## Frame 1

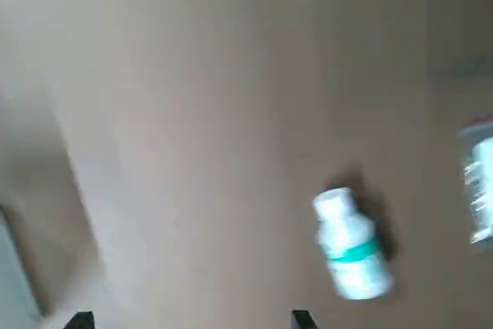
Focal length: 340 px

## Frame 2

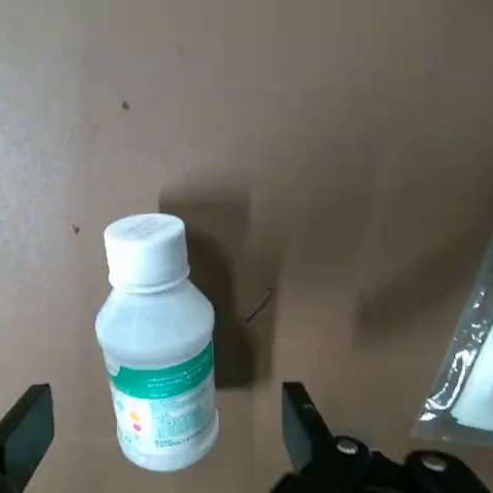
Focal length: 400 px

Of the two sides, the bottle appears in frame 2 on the left.
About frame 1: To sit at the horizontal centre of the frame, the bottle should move left.
